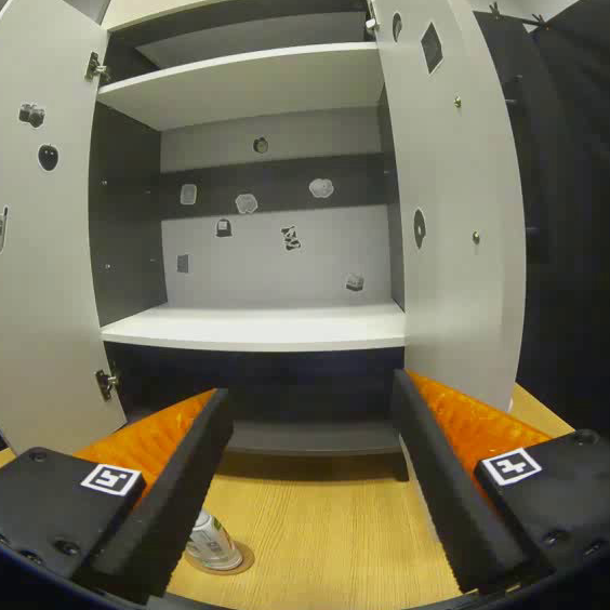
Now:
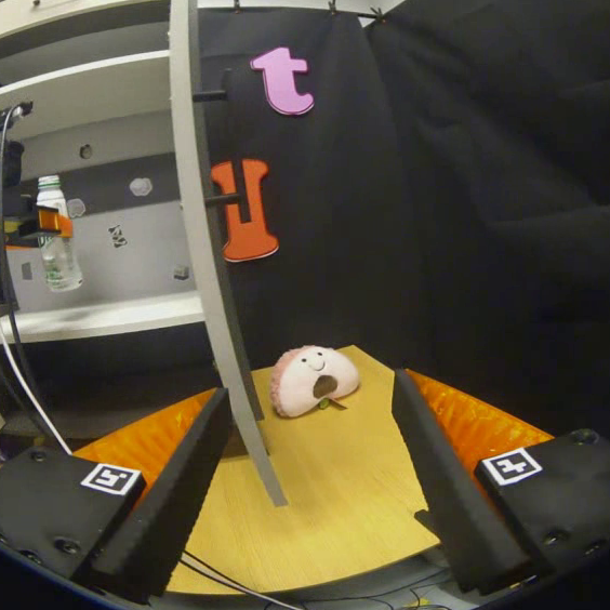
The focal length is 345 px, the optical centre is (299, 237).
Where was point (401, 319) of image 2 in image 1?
[553, 351]
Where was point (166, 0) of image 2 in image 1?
out of view
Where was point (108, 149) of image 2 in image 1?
[286, 145]
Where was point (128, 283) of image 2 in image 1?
[297, 290]
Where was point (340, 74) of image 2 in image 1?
[514, 84]
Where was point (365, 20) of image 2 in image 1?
[529, 27]
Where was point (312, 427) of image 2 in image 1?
hidden
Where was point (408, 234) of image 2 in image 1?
[576, 261]
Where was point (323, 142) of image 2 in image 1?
hidden
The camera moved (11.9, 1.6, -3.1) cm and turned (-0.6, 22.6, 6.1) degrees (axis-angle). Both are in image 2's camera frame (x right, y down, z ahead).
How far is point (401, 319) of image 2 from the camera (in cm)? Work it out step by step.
Same point in image 1: (553, 351)
Lens distortion: too large to triangulate
Depth by eye ~ 113.4 cm
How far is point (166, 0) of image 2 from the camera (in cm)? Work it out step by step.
Same point in image 1: out of view, so can't triangulate
Depth by eye ~ 44.5 cm
